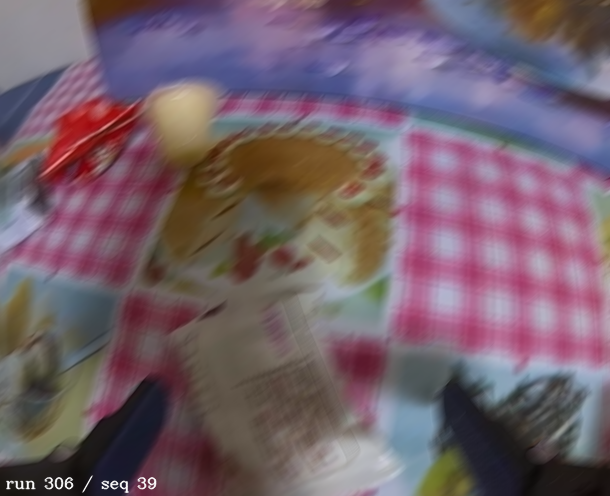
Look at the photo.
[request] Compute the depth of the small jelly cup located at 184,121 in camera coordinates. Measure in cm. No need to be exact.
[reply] 16
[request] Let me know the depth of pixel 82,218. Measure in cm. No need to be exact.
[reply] 17
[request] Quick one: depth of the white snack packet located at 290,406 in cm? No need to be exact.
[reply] 10
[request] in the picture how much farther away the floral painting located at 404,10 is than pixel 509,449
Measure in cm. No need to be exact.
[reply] 8
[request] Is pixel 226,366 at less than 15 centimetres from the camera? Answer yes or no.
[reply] Yes
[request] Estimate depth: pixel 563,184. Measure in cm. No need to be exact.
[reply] 16
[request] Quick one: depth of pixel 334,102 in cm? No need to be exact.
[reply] 20
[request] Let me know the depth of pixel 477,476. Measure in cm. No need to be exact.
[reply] 7
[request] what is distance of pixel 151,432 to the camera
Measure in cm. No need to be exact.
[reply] 8
